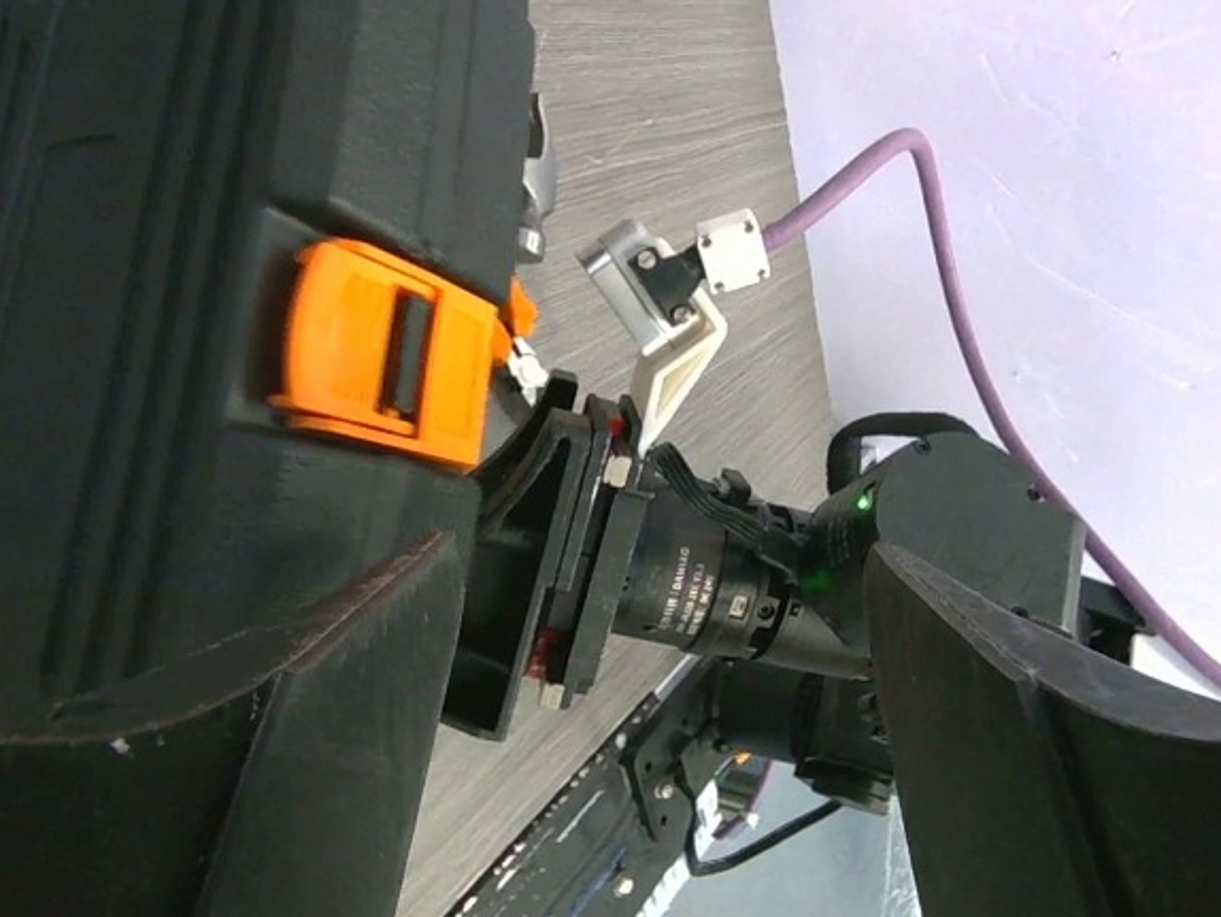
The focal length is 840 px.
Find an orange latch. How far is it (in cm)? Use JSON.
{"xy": [390, 349], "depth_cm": 16.2}
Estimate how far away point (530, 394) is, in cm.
38.2
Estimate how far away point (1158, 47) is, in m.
0.524
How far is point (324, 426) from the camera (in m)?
0.151
